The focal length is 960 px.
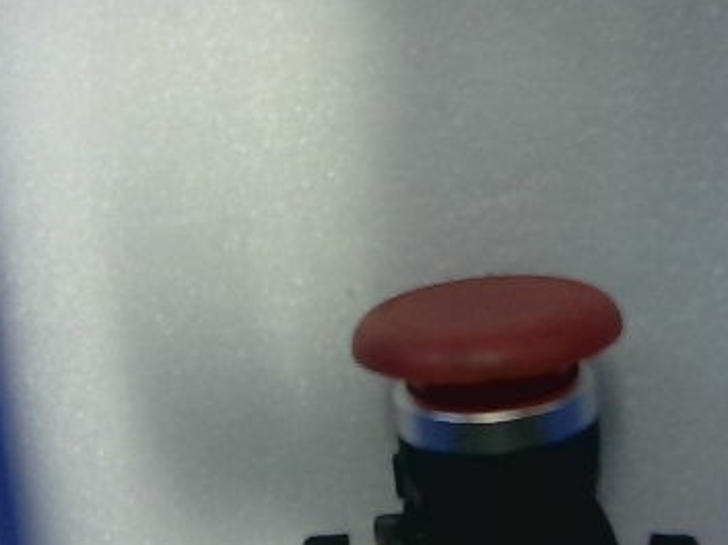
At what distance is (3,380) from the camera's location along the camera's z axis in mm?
164

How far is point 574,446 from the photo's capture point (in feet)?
0.42

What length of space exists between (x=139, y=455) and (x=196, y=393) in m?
0.01

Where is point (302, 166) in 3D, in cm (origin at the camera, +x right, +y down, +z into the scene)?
(-1.0, -1.7, 15.5)

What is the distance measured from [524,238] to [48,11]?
0.08 metres

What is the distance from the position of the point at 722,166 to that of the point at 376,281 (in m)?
0.06

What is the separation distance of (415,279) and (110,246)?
50 mm

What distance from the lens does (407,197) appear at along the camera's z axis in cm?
15.4

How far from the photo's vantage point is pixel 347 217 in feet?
0.51

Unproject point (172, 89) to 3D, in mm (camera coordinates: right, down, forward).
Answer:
(-30, -29, 154)

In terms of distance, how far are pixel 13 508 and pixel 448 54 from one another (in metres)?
0.10

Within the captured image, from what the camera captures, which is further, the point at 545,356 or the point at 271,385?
the point at 271,385

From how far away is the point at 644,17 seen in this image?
14.7 centimetres

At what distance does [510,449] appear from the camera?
4.95 inches

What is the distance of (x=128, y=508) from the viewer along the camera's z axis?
0.17m

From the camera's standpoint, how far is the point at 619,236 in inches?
6.00

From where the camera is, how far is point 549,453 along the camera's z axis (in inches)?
5.00

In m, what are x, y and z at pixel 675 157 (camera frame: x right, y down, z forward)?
(0.050, -0.018, 0.150)

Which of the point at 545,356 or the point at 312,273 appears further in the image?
the point at 312,273

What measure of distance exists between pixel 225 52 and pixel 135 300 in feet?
0.14
